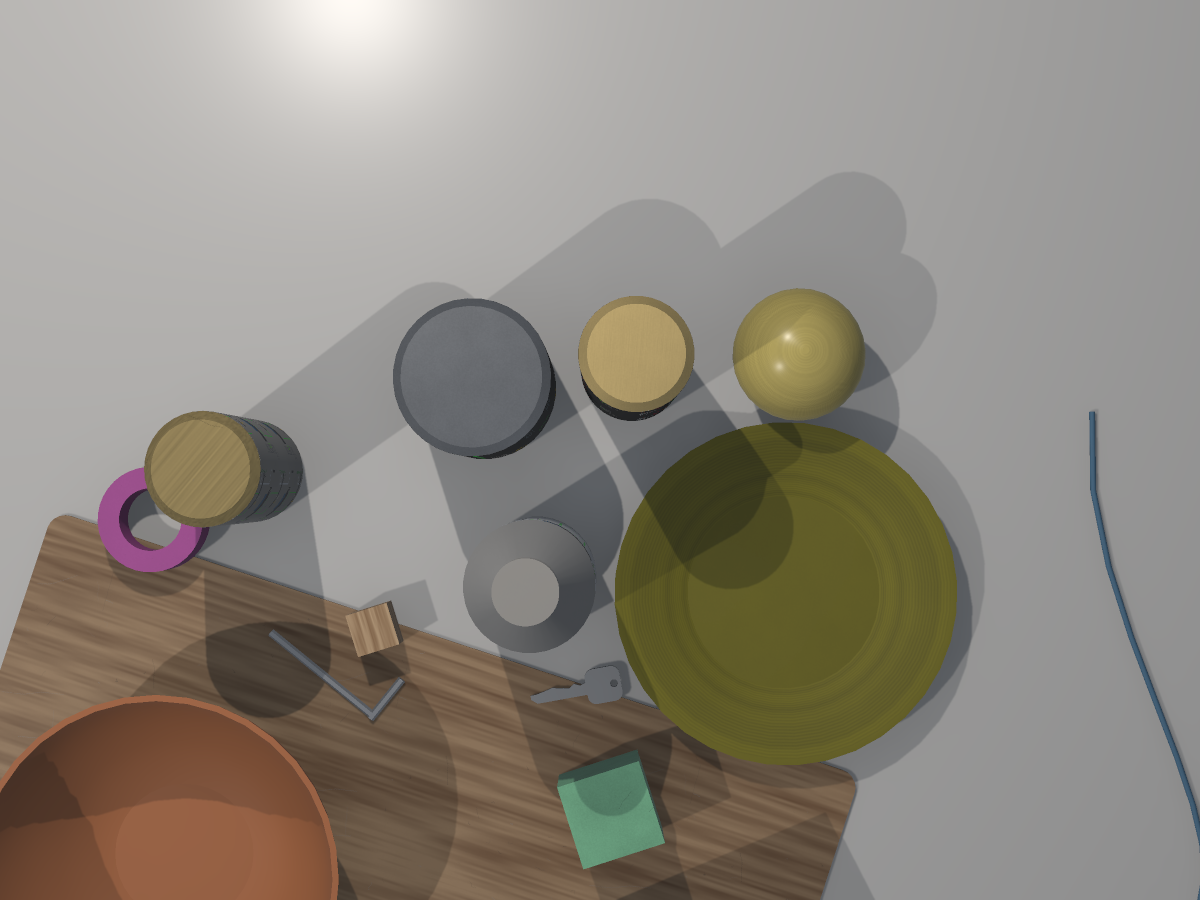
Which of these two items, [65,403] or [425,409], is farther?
[65,403]

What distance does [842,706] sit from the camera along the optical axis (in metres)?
1.000

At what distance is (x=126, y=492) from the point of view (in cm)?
99.4

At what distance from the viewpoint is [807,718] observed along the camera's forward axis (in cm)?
100.0

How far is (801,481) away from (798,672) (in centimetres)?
9.9

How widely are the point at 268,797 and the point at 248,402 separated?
20.4cm

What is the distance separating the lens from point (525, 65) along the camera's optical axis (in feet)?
3.345

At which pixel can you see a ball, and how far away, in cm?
(799, 354), 95.0 cm

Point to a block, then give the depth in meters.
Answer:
[610,809], 0.968 meters

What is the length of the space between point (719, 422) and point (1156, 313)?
0.772 feet

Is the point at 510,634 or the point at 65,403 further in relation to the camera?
the point at 65,403

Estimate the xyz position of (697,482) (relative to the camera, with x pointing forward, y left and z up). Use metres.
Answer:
(1.000, -0.050, -0.017)

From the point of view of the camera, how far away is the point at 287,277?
1018mm

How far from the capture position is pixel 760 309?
96.9 centimetres

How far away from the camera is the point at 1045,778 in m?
1.013

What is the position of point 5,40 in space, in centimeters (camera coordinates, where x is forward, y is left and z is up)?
(102.0, 31.1, 21.4)

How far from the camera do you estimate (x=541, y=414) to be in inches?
35.84

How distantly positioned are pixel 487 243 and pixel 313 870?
33.3 cm
